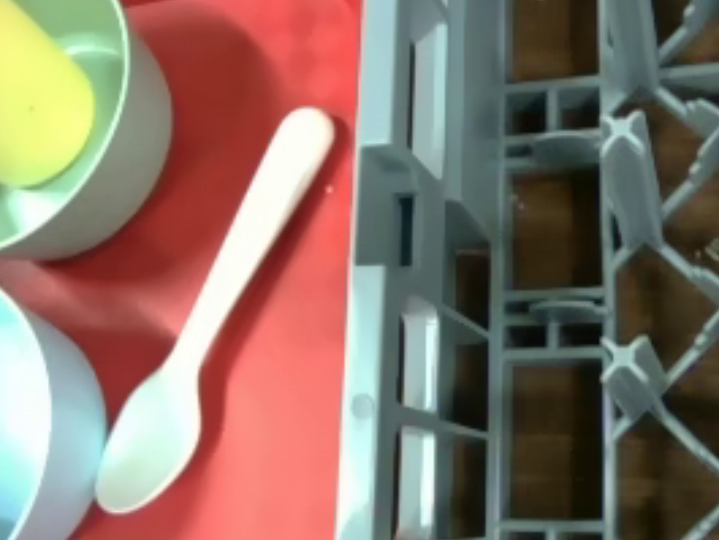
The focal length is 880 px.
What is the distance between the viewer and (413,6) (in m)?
0.23

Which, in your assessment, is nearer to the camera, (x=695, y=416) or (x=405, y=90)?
(x=405, y=90)

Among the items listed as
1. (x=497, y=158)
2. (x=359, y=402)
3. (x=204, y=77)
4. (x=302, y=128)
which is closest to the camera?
(x=359, y=402)

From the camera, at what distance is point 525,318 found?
0.28 meters

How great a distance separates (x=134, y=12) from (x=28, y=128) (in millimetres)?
78

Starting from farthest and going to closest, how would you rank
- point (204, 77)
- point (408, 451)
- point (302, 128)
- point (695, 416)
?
1. point (204, 77)
2. point (302, 128)
3. point (695, 416)
4. point (408, 451)

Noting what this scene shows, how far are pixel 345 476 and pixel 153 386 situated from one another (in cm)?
14.7

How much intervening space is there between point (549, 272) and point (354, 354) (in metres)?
0.11

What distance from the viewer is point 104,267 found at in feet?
1.18

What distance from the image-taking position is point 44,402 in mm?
294

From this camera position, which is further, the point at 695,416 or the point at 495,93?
the point at 495,93

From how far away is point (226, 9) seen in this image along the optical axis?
36.8 centimetres

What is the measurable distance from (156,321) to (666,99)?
0.20 meters

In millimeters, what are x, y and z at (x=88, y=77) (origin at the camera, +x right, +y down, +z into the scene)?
(-105, -75, 371)

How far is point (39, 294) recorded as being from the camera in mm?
367

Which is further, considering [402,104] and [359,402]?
[402,104]

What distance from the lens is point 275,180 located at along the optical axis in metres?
0.33

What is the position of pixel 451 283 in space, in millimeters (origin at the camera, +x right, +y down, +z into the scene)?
(29, 4, 266)

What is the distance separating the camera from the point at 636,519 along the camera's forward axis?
0.26 metres

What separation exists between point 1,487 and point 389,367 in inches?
8.44

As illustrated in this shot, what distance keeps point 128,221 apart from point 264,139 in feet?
0.21

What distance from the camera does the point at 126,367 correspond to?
1.126ft

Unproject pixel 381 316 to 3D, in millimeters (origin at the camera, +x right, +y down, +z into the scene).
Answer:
(6, 11, 200)
